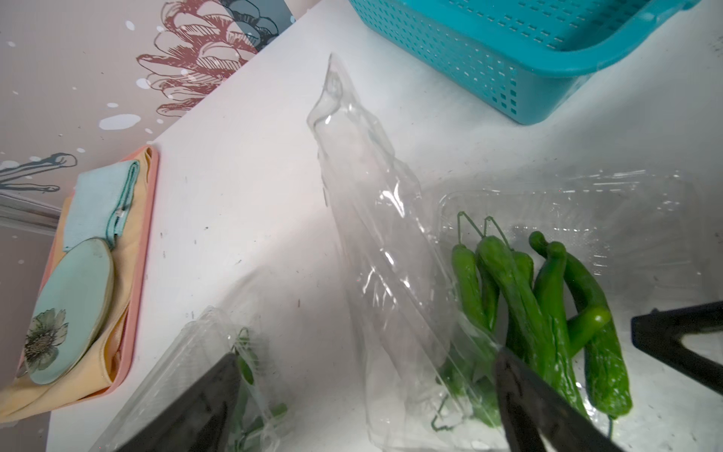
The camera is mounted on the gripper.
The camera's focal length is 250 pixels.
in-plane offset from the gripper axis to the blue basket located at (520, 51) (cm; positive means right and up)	+9.4, +10.4
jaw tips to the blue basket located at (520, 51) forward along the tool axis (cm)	11.1
